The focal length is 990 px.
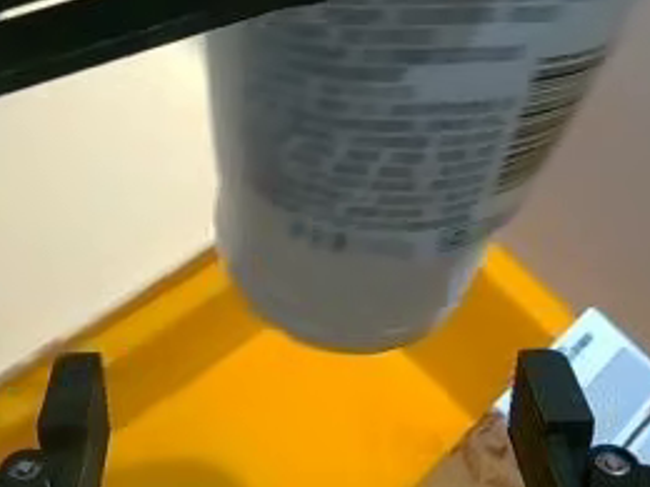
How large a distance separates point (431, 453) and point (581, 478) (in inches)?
10.49

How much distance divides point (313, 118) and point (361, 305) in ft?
0.14

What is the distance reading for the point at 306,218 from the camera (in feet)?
0.47

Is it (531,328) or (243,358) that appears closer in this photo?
(531,328)

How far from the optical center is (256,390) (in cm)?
39.1

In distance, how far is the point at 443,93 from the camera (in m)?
0.14

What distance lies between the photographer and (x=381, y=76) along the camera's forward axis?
0.442 ft

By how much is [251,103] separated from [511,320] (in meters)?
0.26

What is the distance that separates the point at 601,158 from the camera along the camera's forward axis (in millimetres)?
394

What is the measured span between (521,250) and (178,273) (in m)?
0.18

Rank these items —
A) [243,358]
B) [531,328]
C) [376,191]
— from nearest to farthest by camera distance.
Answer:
[376,191] → [531,328] → [243,358]

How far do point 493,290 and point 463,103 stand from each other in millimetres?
244

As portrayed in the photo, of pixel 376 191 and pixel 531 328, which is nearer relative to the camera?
pixel 376 191

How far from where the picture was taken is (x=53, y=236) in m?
0.41

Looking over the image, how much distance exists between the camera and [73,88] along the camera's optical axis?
1.513 feet

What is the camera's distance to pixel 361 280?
0.15 m

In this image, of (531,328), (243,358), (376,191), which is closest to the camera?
(376,191)

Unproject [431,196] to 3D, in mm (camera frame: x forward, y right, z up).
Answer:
(137, 14, 7)

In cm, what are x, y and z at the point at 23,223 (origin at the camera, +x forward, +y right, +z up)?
(40.5, -12.7, 0.9)

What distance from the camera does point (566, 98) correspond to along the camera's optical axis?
13.0 cm

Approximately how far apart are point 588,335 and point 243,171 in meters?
0.21

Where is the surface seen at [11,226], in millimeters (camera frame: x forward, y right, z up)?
(403, -131, 7)
